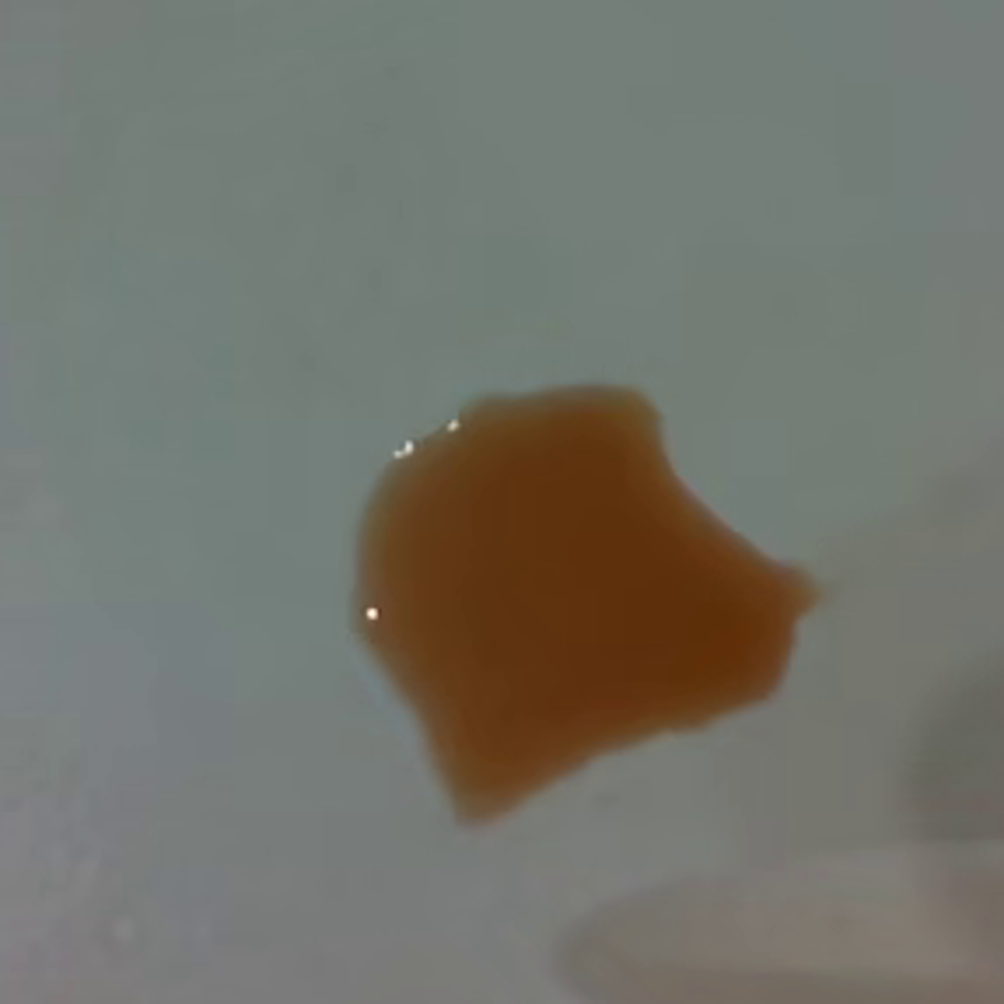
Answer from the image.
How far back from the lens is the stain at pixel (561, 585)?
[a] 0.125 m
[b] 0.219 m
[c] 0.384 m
b
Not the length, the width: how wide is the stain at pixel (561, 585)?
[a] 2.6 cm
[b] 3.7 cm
b
